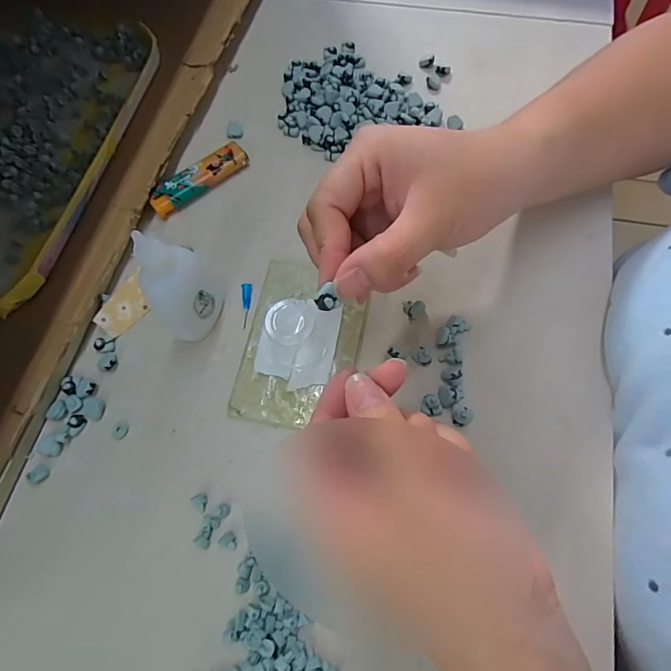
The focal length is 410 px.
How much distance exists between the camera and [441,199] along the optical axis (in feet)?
0.582

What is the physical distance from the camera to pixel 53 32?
13.83 inches

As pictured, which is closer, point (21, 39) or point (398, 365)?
point (398, 365)

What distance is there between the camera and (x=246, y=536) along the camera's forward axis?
0.728 ft

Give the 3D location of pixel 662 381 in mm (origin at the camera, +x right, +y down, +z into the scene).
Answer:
(165, 23, 207)

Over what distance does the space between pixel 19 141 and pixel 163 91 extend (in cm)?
11.2

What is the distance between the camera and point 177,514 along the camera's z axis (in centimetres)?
23.0

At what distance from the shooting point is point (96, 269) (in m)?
0.273

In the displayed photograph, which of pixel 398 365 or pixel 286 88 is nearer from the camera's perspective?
pixel 398 365

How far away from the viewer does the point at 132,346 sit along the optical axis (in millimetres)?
268

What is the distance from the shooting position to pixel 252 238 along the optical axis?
0.293 m

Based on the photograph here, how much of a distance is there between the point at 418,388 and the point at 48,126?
1.110ft

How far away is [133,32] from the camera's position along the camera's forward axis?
34.5 cm

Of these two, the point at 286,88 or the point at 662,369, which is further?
the point at 286,88

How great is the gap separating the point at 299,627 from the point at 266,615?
18mm

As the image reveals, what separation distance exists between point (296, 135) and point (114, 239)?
15.7cm

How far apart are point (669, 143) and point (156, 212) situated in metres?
0.342

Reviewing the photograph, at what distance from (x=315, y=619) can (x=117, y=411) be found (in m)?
0.163

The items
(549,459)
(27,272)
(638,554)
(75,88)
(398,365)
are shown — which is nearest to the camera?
(398,365)

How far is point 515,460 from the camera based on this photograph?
9.00 inches

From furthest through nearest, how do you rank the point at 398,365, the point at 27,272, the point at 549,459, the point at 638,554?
the point at 27,272 → the point at 549,459 → the point at 638,554 → the point at 398,365

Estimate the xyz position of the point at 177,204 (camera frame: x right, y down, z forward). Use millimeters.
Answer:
(-114, -95, 297)

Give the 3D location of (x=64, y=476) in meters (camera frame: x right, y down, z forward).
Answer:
(-0.157, 0.082, 0.239)
